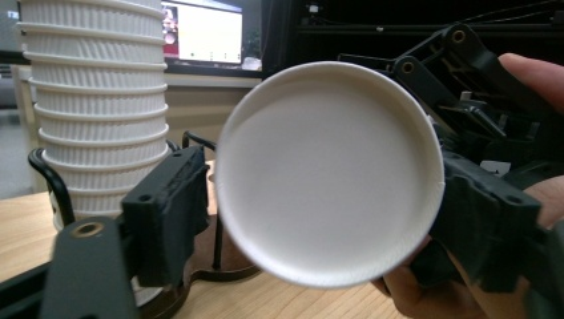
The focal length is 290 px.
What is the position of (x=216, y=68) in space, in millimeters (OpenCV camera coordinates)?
(-385, -534, 1686)

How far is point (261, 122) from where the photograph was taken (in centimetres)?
9.7

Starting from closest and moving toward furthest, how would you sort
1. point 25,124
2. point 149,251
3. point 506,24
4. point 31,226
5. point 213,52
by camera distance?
point 149,251
point 31,226
point 506,24
point 25,124
point 213,52

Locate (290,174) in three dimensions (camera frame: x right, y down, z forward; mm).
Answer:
(3, 5, 97)

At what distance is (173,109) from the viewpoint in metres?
1.60

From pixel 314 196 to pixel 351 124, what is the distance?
0.088 ft

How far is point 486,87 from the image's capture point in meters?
0.13

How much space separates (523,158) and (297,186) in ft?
0.34

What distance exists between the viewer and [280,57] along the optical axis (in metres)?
1.56

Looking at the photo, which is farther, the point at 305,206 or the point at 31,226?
the point at 31,226

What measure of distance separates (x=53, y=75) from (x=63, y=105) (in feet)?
0.06

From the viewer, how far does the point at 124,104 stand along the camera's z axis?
17.3cm

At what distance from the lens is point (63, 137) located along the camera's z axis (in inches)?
6.69

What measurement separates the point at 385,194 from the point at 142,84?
158 millimetres

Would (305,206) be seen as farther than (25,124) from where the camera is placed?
No

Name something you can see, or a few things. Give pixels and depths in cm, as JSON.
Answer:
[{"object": "lit monitor", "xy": [202, 32], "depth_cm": 195.6}]

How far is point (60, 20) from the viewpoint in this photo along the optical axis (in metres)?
0.15

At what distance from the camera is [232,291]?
0.857 feet
